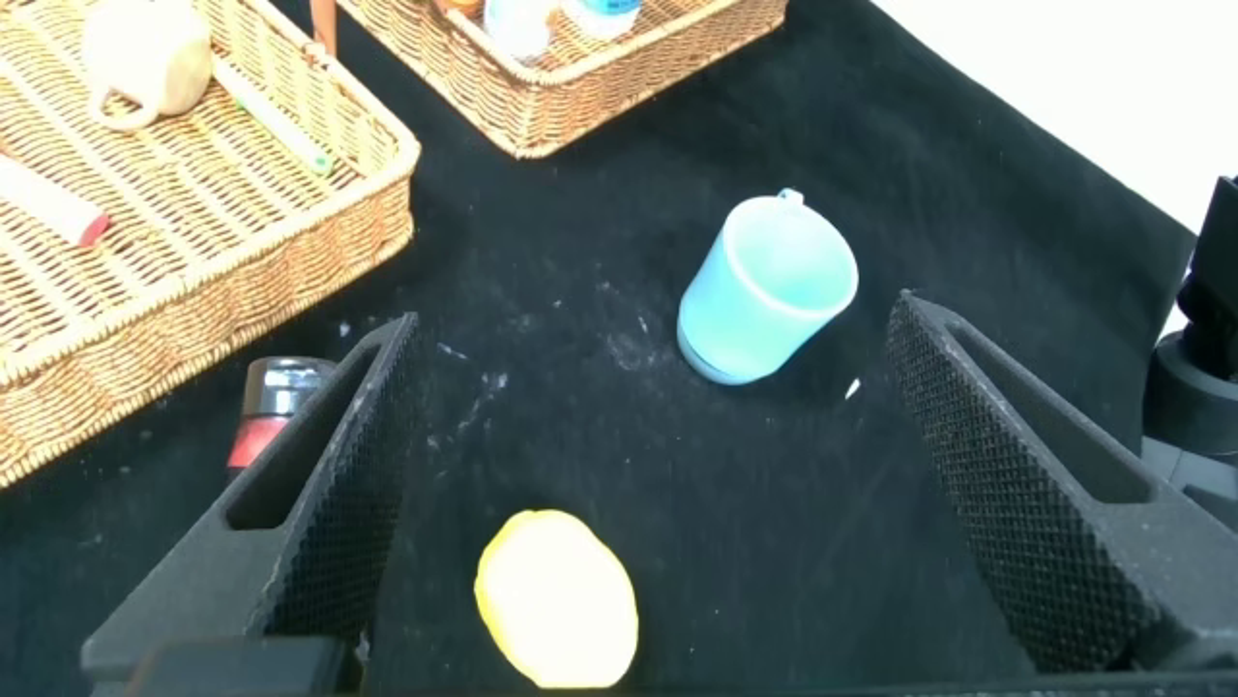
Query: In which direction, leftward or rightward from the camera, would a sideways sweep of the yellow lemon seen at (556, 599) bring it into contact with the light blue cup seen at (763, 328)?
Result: Rightward.
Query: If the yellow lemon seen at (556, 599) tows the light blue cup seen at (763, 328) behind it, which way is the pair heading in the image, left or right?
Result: Left.
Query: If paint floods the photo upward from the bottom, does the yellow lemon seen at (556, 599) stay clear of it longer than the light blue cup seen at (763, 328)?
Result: No.
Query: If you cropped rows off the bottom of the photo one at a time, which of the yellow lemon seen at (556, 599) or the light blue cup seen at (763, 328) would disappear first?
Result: The yellow lemon.
